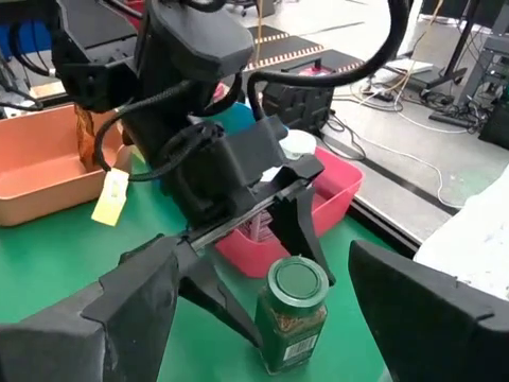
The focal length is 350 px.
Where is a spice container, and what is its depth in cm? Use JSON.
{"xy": [290, 306], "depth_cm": 23.8}
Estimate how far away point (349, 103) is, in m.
2.590
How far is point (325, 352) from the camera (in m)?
0.317
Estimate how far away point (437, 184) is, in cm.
187.5
